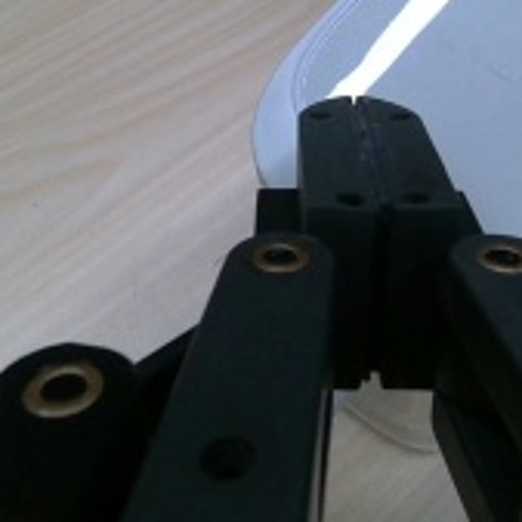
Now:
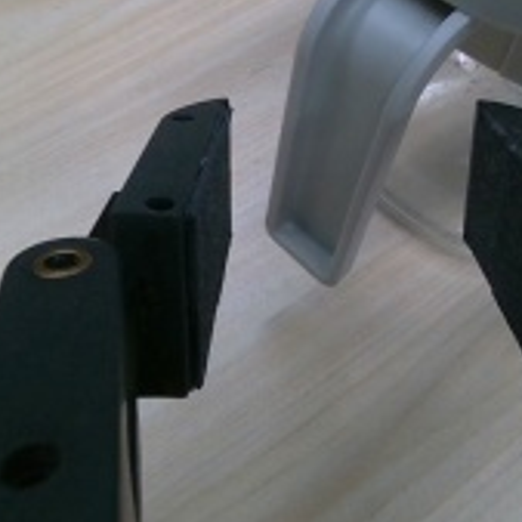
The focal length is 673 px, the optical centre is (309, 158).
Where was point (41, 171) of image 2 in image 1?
hidden
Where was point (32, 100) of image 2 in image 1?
[15, 310]
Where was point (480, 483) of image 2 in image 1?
out of view
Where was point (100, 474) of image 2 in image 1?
on the gripper
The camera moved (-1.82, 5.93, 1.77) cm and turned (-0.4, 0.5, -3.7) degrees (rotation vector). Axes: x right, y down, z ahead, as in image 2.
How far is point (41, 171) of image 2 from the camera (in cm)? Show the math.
In image 1: hidden, so can't triangulate
Estimated depth ≈ 18.6 cm
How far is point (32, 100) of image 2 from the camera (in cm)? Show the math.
In image 1: (15, 310)
Lens distortion: small
Corrected for the turn = (15, 310) rotated by (0.4, -0.5, 3.7) degrees = (-1, 286)
Disparity in y = 286 − 100 = 186 px
Pixels from centre = 286 − 158 = 128 px
Depth = (focal length × move down − pixels from centre × move ahead) / disparity = (673 × 5.93 − 128 × 1.77) / 186 = (3990.89 − 226.56) / 186 = 3764.33 / 186 = 20.2 cm
